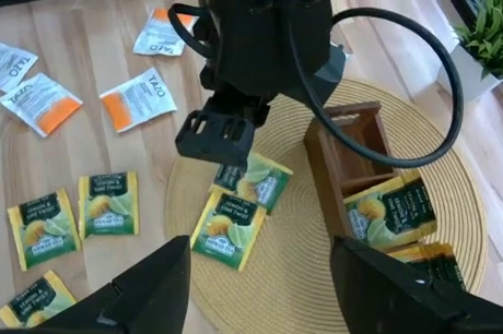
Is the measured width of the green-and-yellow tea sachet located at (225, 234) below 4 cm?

no

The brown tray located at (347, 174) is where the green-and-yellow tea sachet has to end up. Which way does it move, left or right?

right

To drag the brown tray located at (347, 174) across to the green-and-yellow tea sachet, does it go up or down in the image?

down

